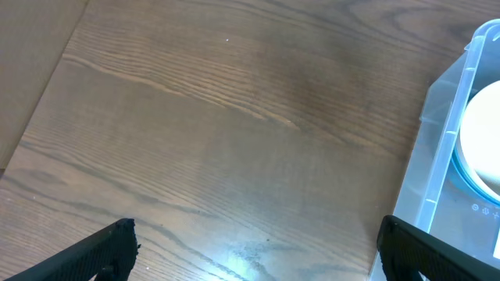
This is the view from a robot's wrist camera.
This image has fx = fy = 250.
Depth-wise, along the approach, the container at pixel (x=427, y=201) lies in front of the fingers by 5.5 inches.
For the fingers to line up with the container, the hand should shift 7.3 inches right.
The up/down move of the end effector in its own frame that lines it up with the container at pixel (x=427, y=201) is 4.0 inches down.
